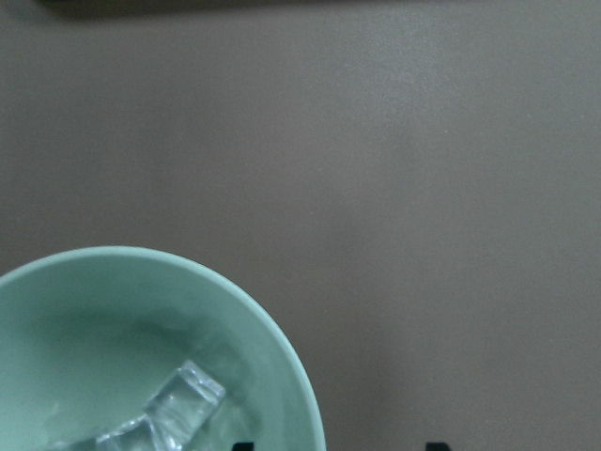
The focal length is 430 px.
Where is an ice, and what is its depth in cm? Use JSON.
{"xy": [189, 398], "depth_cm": 18.0}
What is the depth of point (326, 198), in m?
0.204
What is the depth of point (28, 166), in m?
0.203
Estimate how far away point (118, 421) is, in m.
0.177
